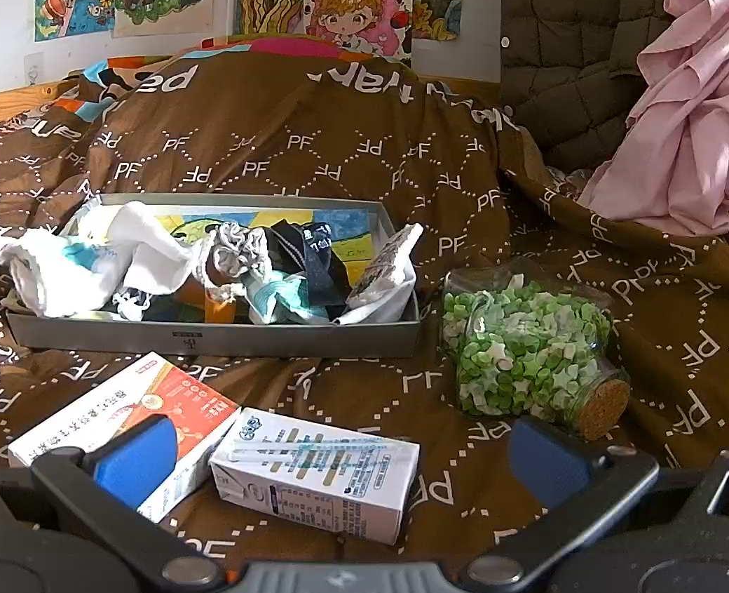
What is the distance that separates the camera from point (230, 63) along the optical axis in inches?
29.91

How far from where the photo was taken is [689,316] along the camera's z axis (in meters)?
0.362

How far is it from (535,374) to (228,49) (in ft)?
2.415

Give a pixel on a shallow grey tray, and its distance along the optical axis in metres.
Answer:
[212,343], 0.395 metres

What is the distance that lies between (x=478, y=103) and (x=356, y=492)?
705mm

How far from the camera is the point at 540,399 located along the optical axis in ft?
1.116

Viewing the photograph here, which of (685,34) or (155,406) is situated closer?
(155,406)

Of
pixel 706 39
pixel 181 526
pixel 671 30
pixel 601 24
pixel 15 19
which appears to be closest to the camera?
pixel 181 526

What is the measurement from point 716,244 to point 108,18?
4.327 feet

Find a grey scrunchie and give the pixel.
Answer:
(236, 244)

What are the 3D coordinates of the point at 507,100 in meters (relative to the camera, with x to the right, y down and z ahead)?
(0.258, -0.349, 0.859)

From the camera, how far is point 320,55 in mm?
804

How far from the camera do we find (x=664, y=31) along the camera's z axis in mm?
548

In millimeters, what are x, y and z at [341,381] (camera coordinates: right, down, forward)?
(-17, 63, 386)

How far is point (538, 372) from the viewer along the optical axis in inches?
13.35

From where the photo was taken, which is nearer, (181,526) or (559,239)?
(181,526)

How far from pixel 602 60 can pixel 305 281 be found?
25.10 inches

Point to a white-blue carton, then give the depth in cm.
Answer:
(316, 472), 27.8 cm

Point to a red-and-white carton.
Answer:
(126, 424)

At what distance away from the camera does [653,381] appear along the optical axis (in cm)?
33.6

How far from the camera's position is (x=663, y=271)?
0.432m
